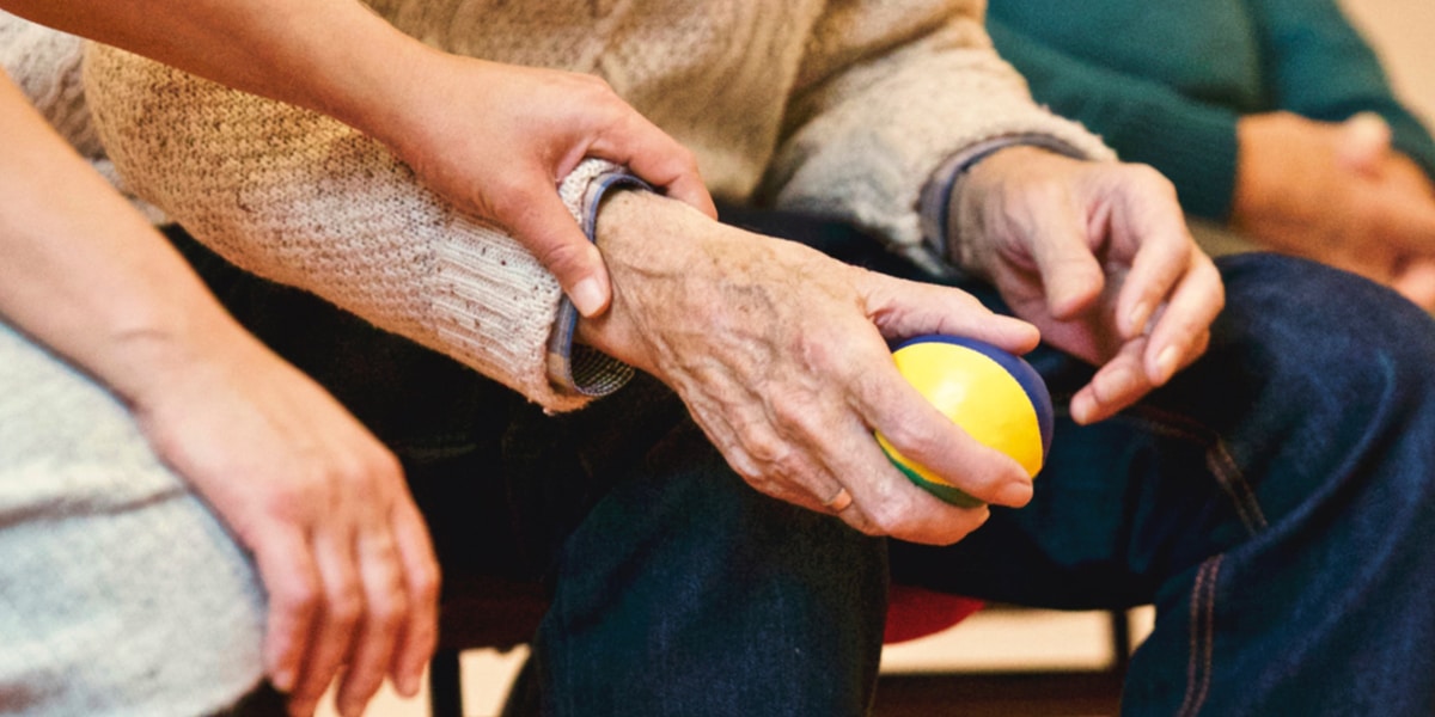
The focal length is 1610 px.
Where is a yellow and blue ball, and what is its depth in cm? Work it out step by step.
Pixel: (976, 403)
Endpoints: (902, 343), (1045, 459)
Span in pixels = sqrt((1045 - 902)^2 + (459 - 343)^2) = 184 px
True span: about 6.5 cm
Depth = focal length * true span / span in pixels = 1610 * 6.5 / 184 = 56.9 cm
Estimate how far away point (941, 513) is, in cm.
55.4
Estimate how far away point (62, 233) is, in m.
0.507
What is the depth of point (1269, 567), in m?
0.656
